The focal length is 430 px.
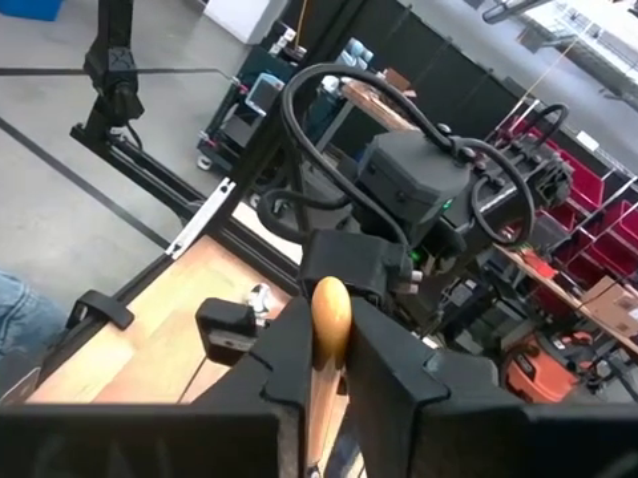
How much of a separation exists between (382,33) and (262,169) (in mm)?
3512

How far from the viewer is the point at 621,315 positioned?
291.4 cm

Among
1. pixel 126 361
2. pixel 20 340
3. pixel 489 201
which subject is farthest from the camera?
pixel 20 340

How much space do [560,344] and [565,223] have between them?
3.986 ft

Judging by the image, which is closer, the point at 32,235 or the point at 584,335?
the point at 32,235

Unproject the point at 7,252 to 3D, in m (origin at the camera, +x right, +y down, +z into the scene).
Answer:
(-1.052, 0.047, 1.360)

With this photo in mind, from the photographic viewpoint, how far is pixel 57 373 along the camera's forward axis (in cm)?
37.8

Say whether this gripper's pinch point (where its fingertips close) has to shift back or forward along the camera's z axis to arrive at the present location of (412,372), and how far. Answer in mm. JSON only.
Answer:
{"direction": "back", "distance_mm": 41}

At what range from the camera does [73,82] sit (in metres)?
2.490

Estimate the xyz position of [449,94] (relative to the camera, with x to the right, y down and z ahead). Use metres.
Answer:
(1.104, -1.229, 3.763)

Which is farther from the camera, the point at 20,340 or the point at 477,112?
the point at 477,112

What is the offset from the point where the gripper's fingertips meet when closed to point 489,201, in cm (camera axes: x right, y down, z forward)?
(14.8, -5.2, 28.3)

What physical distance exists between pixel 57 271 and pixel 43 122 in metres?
1.017

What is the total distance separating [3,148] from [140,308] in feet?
5.701

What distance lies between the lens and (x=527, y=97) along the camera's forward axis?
3753 mm

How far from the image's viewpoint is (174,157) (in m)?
2.463

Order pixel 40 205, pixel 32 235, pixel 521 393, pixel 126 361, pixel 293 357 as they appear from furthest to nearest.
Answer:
pixel 521 393, pixel 40 205, pixel 32 235, pixel 126 361, pixel 293 357

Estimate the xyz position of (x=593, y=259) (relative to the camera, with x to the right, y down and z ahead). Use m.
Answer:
(2.231, 0.169, 3.689)

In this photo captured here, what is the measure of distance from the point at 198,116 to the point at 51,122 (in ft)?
4.013

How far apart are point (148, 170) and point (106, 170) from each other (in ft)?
5.113

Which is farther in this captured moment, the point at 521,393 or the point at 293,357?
the point at 521,393

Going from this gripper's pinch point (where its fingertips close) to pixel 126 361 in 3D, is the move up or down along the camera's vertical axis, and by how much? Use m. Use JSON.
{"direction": "down", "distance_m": 0.109}

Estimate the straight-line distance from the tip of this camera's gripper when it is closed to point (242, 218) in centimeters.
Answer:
67.2

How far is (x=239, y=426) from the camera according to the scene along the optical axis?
3.4 cm

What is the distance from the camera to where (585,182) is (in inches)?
145.76

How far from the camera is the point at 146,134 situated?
8.100 feet

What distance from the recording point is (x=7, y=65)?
2202 mm
